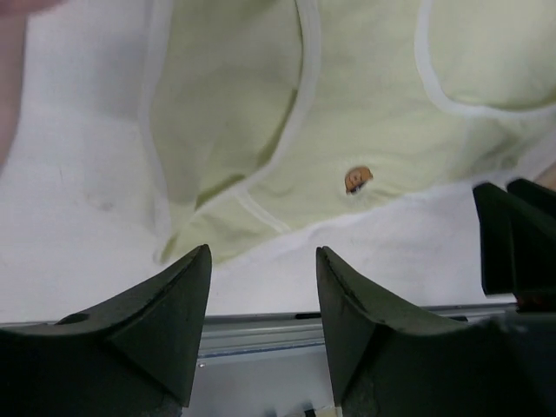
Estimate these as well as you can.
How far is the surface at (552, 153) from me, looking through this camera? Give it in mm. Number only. 300
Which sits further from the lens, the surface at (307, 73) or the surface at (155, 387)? surface at (307, 73)
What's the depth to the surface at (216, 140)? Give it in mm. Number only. 188
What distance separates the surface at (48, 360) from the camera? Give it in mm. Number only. 48
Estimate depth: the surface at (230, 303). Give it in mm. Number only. 336
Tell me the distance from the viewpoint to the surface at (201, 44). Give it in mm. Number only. 148
